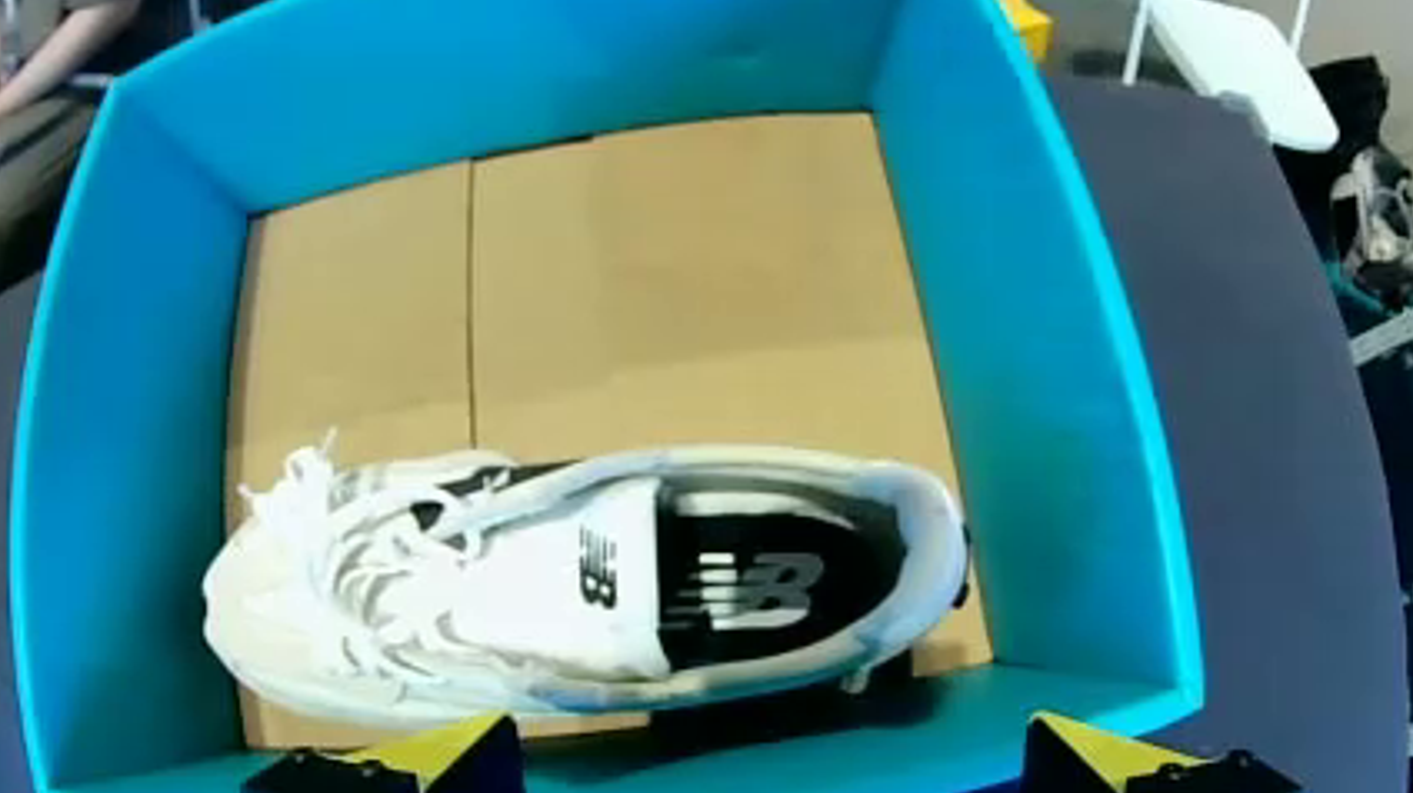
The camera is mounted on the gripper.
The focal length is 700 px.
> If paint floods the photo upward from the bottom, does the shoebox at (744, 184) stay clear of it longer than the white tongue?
yes
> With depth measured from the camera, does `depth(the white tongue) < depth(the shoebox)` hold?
yes
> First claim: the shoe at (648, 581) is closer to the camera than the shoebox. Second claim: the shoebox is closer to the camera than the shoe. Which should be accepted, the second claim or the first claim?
the first claim
